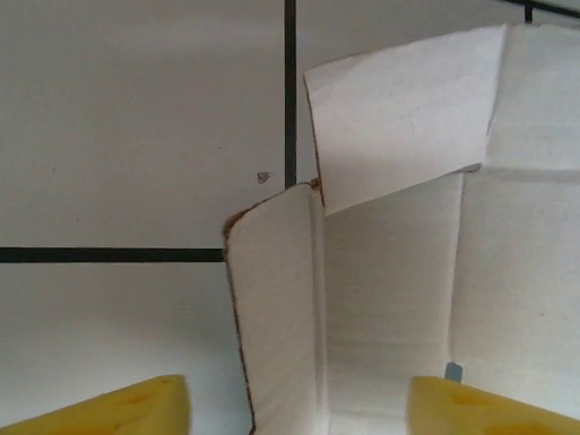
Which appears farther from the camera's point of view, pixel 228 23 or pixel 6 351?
pixel 228 23

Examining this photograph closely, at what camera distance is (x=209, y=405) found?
126mm

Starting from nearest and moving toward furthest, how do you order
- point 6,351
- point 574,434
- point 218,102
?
point 574,434 → point 6,351 → point 218,102

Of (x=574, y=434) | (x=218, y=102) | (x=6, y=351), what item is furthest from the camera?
(x=218, y=102)

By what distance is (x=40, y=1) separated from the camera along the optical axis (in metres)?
0.121

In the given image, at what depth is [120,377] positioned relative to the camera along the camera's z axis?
11.9cm

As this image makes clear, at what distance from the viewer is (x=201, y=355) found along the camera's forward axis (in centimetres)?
12.6

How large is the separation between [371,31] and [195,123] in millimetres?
70

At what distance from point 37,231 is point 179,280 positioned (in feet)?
0.127

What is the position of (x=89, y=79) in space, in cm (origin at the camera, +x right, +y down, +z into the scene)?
(-5.5, -3.8, 12.3)

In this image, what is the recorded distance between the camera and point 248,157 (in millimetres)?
136

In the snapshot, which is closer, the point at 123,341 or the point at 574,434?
the point at 574,434

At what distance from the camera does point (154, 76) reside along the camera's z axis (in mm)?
129

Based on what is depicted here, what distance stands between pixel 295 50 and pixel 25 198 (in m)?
0.090

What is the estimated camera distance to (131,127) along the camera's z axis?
0.412 ft

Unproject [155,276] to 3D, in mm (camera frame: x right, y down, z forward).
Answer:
(-37, 16, 124)

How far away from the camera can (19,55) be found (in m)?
0.118

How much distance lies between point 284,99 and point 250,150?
0.020 meters

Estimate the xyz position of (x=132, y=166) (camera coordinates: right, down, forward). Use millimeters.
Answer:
(-44, -14, 125)

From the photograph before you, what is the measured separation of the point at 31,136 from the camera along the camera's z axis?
117 millimetres

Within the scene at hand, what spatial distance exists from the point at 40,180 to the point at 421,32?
0.436ft

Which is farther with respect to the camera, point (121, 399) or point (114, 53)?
point (114, 53)

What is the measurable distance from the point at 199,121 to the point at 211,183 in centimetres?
1.9
